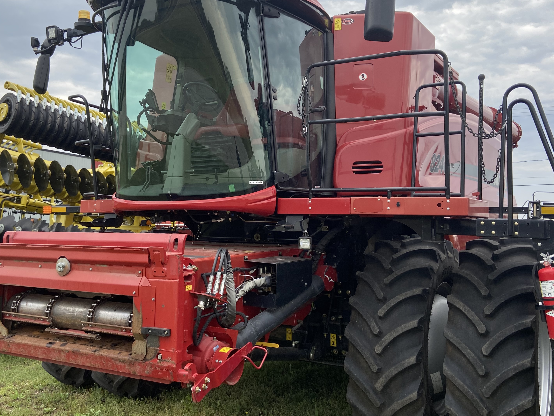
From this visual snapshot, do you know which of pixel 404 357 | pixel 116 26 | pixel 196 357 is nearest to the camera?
pixel 196 357

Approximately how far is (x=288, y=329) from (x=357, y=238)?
98 cm

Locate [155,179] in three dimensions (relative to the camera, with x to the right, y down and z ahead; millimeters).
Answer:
(-916, -217, 3952)

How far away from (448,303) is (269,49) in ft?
6.98

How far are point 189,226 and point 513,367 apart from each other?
279 cm

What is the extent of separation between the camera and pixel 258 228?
4.46m

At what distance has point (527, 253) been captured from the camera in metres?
3.39

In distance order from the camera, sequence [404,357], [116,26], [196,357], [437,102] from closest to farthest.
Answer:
[196,357], [404,357], [116,26], [437,102]

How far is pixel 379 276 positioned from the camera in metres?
3.59

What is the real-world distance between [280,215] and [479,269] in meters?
1.45

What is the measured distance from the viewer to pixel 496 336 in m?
3.16

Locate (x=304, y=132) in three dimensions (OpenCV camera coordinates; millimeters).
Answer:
(204, -563, 3932)

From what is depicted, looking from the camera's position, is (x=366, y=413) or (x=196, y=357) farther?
(x=366, y=413)

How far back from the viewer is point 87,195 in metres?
5.24

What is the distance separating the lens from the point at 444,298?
392 centimetres

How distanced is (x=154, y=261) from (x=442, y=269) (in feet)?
6.56

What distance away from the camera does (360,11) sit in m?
4.97

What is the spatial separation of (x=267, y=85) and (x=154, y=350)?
80.1 inches

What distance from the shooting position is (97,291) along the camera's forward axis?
2711 millimetres

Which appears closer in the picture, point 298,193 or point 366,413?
point 366,413

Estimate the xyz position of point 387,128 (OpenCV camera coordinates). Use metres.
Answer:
(0.93, -0.67, 4.47)

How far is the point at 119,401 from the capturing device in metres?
4.34

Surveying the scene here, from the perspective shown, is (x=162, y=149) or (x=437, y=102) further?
(x=437, y=102)
